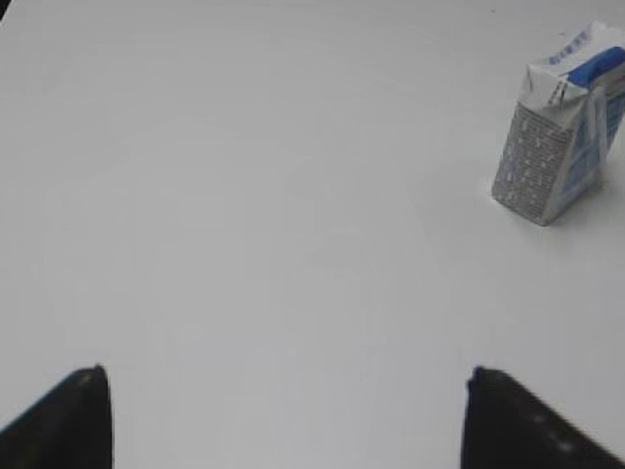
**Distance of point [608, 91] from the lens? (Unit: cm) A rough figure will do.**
39cm.

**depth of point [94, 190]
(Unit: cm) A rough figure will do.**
47cm.

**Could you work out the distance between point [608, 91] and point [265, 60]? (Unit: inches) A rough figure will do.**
11in.

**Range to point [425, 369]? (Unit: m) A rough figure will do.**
0.39m.

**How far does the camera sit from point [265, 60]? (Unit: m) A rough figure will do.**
0.57m.

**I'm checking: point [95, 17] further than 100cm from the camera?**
No.

